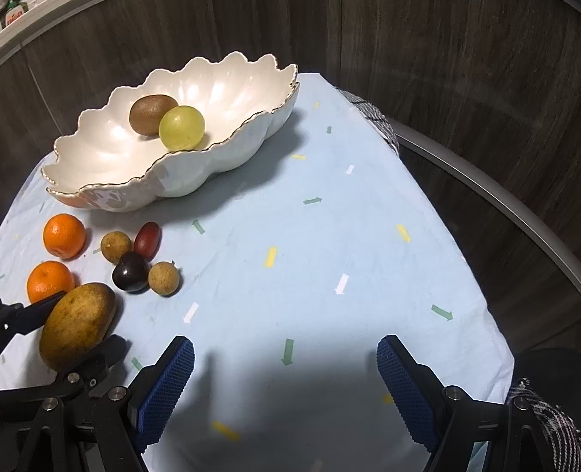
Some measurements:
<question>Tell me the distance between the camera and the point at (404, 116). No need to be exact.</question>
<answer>0.36 meters.</answer>
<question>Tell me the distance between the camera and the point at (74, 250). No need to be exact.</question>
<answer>0.18 meters.</answer>
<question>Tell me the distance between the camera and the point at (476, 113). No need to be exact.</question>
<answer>0.26 meters.</answer>
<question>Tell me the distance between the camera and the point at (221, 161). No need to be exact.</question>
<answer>0.18 meters.</answer>
